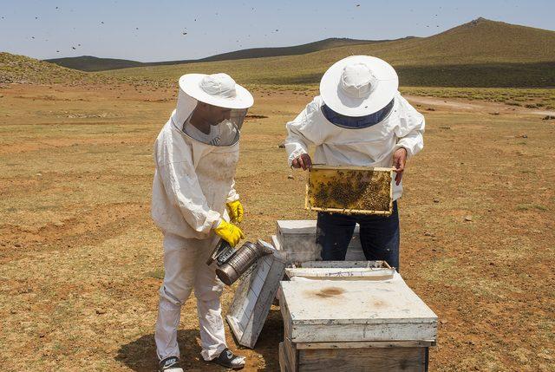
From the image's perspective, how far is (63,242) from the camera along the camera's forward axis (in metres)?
7.45

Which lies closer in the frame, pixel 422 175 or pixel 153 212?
pixel 153 212

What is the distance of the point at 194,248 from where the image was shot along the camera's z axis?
13.5ft

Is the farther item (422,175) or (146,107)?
(146,107)

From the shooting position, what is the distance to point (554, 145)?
16719mm

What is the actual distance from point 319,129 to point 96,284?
3.22m

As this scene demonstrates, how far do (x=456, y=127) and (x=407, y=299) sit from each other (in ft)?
65.3

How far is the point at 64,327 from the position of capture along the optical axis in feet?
16.6

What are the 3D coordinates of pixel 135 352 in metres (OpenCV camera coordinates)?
(-1.18, 1.38, 4.64)

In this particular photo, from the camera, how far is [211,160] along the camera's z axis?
156 inches

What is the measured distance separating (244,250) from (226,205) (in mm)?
476

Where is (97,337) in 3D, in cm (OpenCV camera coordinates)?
(-157, 132, 488)

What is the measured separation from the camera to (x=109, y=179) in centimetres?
1115

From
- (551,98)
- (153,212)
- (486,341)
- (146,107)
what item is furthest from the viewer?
(551,98)

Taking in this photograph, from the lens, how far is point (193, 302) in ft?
18.7

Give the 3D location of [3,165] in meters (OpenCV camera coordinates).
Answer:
(-6.03, -0.46, 12.34)

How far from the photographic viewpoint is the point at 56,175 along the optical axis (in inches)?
452

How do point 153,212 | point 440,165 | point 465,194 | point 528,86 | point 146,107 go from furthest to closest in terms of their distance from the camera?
point 528,86, point 146,107, point 440,165, point 465,194, point 153,212

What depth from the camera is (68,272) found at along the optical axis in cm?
639

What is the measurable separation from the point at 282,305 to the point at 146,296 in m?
2.39

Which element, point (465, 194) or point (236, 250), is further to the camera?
point (465, 194)

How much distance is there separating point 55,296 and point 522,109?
33019 millimetres

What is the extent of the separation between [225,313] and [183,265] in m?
1.52
